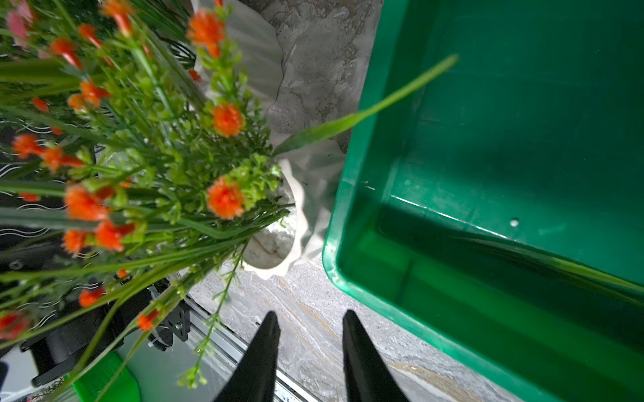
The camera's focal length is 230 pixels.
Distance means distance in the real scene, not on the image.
Question: Distance of the spot at pixel (561,130) relative to the spot at pixel (531,70)?
Answer: It's about 35 mm.

Question: Compute the depth of the spot at pixel (516,95) in camera coordinates.
Answer: The depth is 128 mm.

Question: Tell me the distance from the viewpoint to the spot at pixel (321,219).
Answer: The camera is 138 mm from the spot at pixel (321,219).

